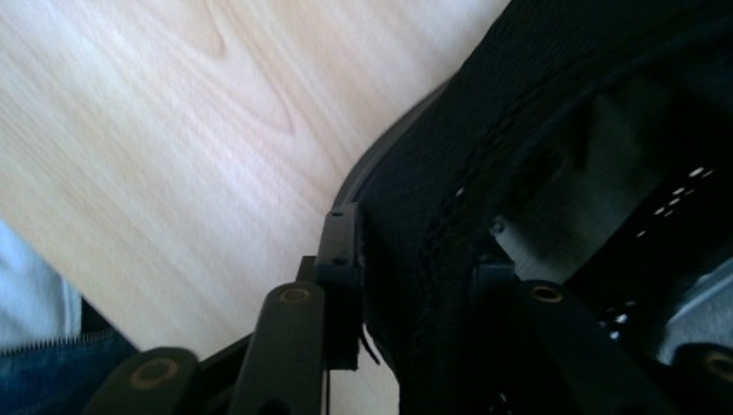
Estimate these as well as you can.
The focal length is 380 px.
From where the picture was taken, the surface at 548,172 is about 154 millimetres away.
From the surface at 554,204 to the surface at 23,125 it is 221 millimetres.
The estimated depth of the surface at 616,239 from the camera is 160 millimetres.
